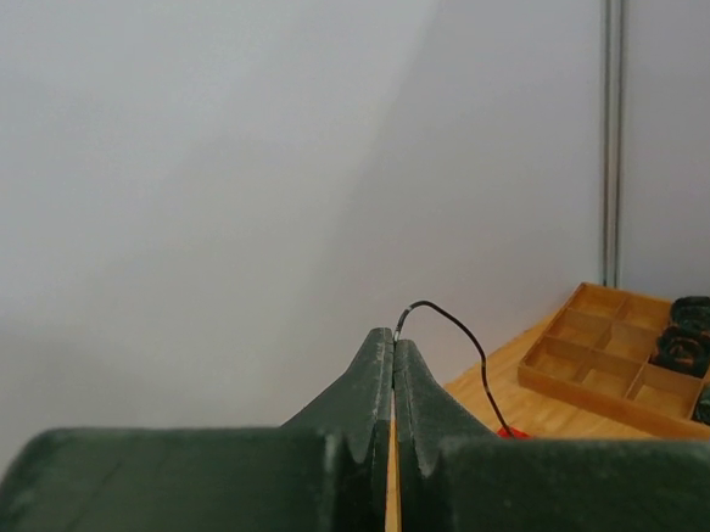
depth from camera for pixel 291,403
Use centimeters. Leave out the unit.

73.3

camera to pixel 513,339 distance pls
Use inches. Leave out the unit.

37.9

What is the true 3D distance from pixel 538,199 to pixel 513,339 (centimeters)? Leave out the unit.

26.7

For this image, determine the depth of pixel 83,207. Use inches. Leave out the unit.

21.4

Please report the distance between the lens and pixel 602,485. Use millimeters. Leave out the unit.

31

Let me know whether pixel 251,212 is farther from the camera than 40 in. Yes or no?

no

